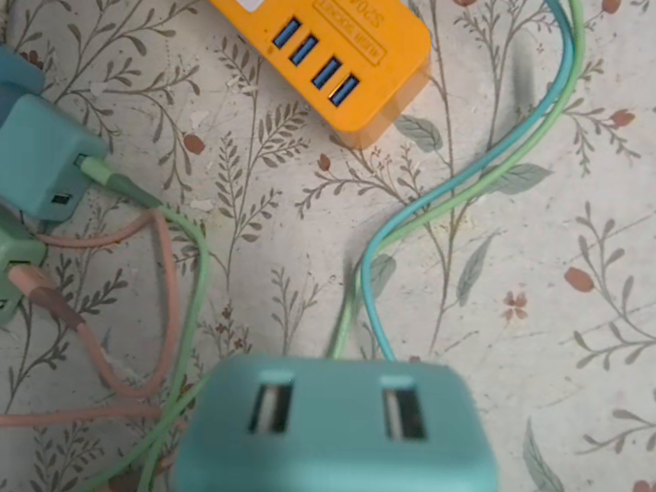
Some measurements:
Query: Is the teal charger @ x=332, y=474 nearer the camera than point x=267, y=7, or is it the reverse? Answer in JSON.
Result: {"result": "teal charger @ x=332, y=474"}
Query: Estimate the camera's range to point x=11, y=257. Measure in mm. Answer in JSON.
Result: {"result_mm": 212}
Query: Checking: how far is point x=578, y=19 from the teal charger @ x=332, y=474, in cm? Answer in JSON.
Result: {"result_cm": 18.6}
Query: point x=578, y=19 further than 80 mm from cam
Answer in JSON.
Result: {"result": true}
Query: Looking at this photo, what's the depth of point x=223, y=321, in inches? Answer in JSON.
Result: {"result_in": 8.8}
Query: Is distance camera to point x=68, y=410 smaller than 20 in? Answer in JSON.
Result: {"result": true}
